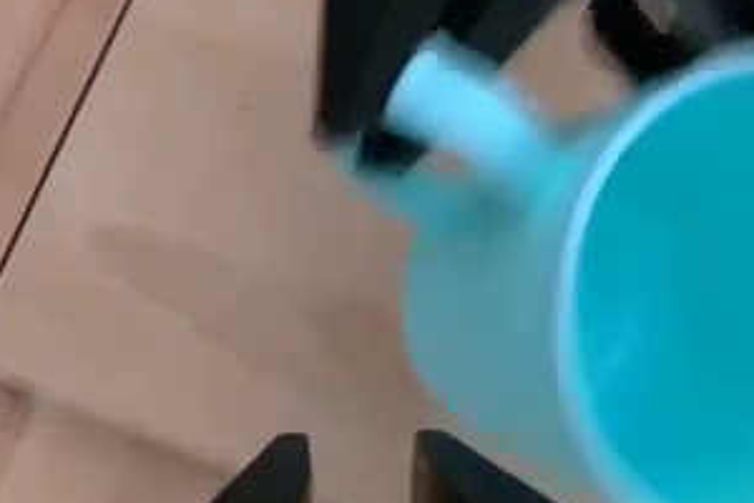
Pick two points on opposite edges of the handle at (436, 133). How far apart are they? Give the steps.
True size ≈ 2.9 cm
Endpoints: (390, 94), (516, 202)
Size in pixels = sqrt((516 - 390)^2 + (202 - 94)^2) = 166 px
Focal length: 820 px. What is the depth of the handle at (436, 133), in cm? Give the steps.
Depth = focal length * true size / size in pixels = 820 * 2.9 / 166 = 14.3 cm
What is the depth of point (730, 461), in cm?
16.3
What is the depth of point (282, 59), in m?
0.317
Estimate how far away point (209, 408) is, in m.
0.284
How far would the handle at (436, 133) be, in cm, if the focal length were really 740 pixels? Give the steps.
Depth = focal length * true size / size in pixels = 740 * 2.9 / 166 = 12.9 cm
